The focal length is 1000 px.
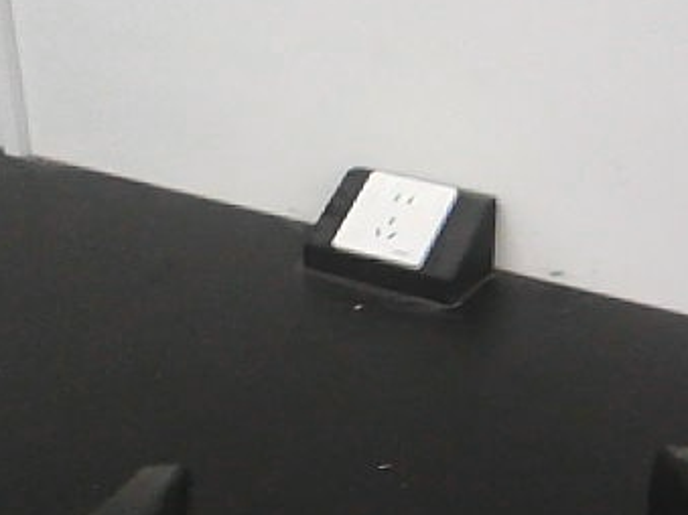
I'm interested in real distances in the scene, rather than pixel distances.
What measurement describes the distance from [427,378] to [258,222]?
1.054 feet

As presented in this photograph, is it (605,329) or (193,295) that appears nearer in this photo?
(605,329)

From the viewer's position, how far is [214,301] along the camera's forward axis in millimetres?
826

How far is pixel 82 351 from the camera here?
0.76 m

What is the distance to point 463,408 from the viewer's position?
2.231ft

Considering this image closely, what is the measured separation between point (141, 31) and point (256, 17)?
14.3 centimetres

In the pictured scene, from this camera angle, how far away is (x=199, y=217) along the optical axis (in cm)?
98.2

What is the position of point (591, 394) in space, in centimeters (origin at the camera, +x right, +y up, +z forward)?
(17.4, -9.7, 69.3)

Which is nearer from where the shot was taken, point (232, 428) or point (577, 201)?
point (232, 428)

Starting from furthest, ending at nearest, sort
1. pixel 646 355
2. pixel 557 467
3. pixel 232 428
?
pixel 646 355
pixel 232 428
pixel 557 467

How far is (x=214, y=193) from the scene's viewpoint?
3.376 ft

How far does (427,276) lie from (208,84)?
317 millimetres

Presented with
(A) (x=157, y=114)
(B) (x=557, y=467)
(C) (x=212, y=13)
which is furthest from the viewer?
(A) (x=157, y=114)

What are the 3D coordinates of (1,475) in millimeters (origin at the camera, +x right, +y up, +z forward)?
(-207, -133, 624)

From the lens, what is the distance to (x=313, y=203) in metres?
0.97

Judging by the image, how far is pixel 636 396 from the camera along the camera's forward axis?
689 millimetres

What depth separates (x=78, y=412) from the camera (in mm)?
686

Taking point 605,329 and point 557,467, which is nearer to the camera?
point 557,467

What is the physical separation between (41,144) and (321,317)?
494 millimetres

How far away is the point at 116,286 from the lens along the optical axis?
2.789 feet

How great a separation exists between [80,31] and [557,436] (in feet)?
2.18

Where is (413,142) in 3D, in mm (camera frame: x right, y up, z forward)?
(61, 101, 883)

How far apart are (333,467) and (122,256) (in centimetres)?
36.6
